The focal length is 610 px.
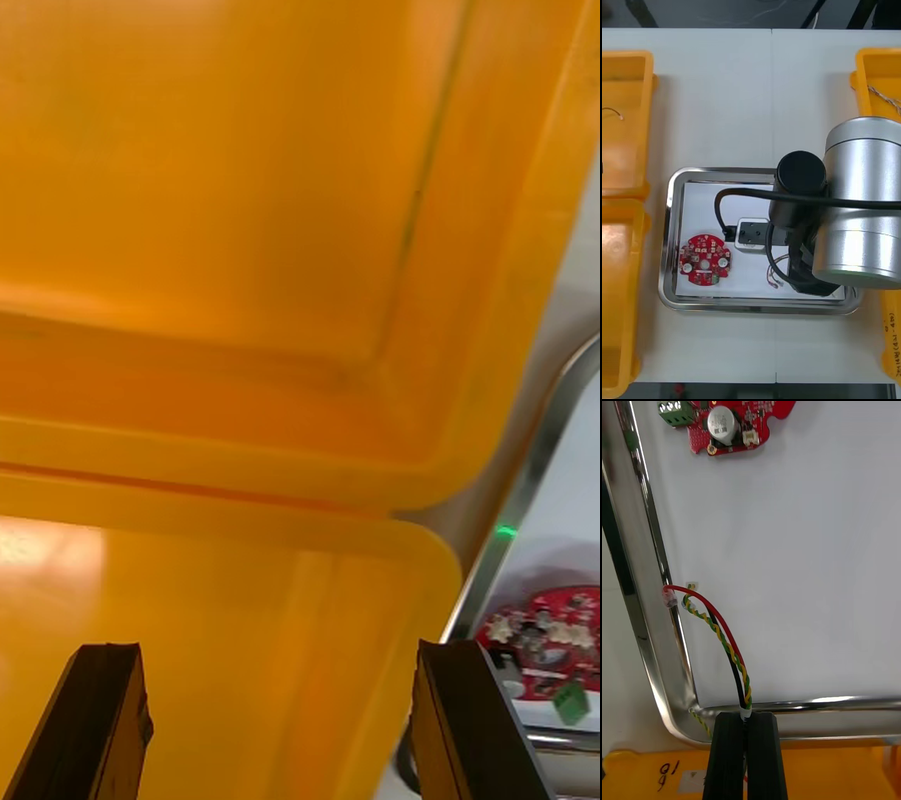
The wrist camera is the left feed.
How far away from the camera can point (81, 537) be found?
253 mm

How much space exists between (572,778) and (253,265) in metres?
0.309

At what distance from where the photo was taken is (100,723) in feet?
0.288

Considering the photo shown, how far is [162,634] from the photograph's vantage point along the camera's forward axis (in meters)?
0.280

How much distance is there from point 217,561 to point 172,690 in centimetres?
8.0

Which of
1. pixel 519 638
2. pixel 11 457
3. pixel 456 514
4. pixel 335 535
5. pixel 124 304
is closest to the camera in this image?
pixel 11 457

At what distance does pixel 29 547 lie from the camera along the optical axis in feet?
0.828

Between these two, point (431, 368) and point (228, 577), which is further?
point (228, 577)

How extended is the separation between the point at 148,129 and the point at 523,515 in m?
0.193

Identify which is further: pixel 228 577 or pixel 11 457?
pixel 228 577

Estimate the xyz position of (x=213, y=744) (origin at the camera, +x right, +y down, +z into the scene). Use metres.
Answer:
(-0.044, 0.175, 0.314)

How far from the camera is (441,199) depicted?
19.6 cm

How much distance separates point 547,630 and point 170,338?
8.46 inches

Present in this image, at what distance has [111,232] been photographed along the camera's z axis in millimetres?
203

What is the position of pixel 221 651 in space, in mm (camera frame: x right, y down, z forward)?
(-37, 117, 288)

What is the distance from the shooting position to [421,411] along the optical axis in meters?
0.190

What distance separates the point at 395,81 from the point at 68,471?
6.24 inches

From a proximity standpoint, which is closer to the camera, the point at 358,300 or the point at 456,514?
the point at 358,300

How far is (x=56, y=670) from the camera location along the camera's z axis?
0.282m

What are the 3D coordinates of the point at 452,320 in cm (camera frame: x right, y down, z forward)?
(4.4, -2.3, 17.7)

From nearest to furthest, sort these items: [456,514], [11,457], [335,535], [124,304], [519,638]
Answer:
[11,457]
[335,535]
[124,304]
[456,514]
[519,638]

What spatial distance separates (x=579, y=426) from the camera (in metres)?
0.255

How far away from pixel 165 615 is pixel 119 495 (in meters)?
0.124
